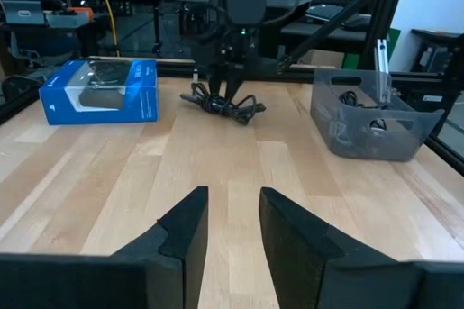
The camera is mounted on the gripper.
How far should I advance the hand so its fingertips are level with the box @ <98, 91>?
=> roughly 0.393 meters
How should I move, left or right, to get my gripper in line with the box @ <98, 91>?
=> left
